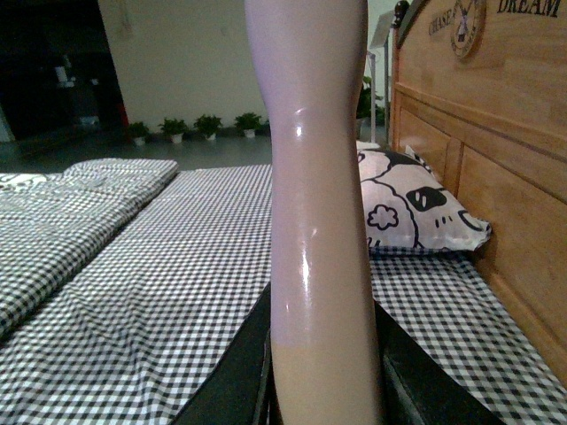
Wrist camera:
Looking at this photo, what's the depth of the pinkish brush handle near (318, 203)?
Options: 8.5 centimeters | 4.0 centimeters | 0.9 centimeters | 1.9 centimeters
8.5 centimeters
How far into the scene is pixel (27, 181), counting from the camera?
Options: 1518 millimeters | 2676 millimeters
1518 millimeters
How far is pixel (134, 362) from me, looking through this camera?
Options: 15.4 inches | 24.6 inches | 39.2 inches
24.6 inches
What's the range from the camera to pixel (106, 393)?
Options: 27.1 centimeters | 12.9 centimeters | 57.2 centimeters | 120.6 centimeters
57.2 centimeters
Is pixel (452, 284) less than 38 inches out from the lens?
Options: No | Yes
Yes
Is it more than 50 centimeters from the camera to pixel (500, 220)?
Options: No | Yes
Yes
